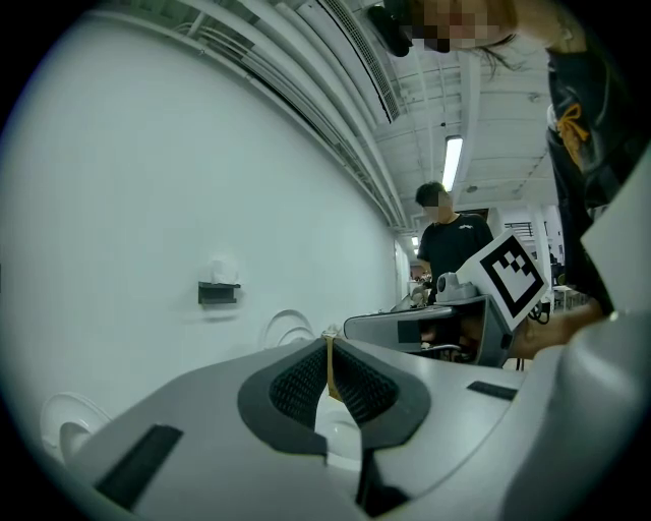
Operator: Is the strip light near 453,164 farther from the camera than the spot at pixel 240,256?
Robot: yes
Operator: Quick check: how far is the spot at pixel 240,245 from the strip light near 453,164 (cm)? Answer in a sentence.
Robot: The direct distance between the spot at pixel 240,245 and the strip light near 453,164 works out to 251.3 cm.
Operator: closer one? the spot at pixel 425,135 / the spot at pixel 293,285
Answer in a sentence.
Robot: The spot at pixel 425,135 and the spot at pixel 293,285 differ in depth, and the closer of them is the spot at pixel 293,285.
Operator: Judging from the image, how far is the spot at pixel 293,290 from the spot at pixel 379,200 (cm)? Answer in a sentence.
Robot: As the crow flies, the spot at pixel 293,290 to the spot at pixel 379,200 is 240.6 cm.
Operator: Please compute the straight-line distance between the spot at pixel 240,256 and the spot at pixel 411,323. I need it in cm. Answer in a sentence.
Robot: The spot at pixel 411,323 lies at a distance from the spot at pixel 240,256 of about 79.2 cm.
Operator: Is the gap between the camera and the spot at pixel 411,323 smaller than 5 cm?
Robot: no
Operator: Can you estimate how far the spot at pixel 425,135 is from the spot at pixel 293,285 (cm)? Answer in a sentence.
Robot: The straight-line distance between the spot at pixel 293,285 and the spot at pixel 425,135 is 238.7 cm.
